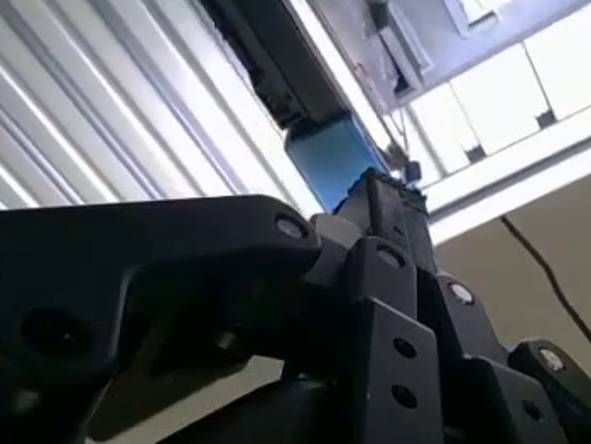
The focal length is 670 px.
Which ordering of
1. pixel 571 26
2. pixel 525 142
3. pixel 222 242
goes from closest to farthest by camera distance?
pixel 222 242, pixel 571 26, pixel 525 142

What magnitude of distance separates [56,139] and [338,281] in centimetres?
28.6

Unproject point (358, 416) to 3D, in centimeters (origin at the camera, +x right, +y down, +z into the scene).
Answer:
(0.7, 2.2, 7.3)

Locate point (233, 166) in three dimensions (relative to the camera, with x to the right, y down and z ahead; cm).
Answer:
(-3.2, -2.9, 35.8)

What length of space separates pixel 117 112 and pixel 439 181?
0.170m

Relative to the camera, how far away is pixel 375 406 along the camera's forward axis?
75 mm

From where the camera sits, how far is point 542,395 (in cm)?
9.1

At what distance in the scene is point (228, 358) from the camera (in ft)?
0.328

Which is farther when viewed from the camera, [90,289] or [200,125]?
[200,125]

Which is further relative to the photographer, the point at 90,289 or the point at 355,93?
the point at 355,93

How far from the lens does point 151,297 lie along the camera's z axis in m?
0.090

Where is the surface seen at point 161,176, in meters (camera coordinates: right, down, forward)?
(-0.071, -0.024, 0.365)

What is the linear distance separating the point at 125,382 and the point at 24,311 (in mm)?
21

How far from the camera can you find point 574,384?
0.101m

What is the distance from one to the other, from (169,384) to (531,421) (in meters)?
0.049

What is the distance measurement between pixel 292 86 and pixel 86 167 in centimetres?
22.2

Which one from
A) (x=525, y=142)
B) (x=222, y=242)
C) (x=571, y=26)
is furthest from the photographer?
(x=525, y=142)

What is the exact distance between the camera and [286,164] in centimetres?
35.5

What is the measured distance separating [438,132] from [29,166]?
0.215 metres

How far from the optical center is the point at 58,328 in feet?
0.242

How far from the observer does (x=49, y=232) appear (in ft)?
0.274

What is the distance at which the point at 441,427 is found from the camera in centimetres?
7.8

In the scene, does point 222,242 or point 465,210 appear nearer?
point 222,242
